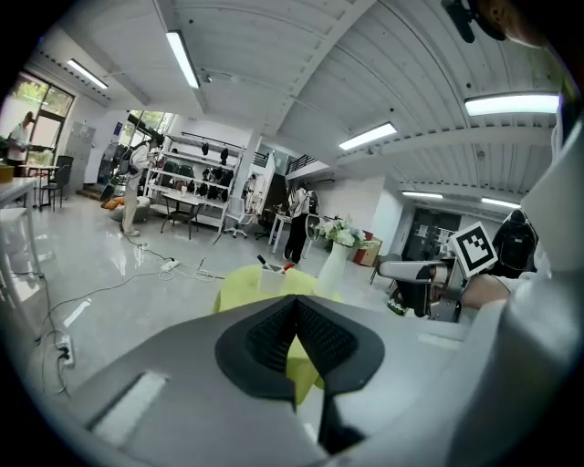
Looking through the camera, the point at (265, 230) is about 3.70 m away.
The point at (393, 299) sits 1.65 m from the camera.
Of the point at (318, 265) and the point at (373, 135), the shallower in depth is the point at (373, 135).
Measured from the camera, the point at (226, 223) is 3.13 m away.
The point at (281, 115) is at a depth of 2.20 m.
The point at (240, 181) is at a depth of 3.12 m.
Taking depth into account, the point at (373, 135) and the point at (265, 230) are 3.17 m apart.
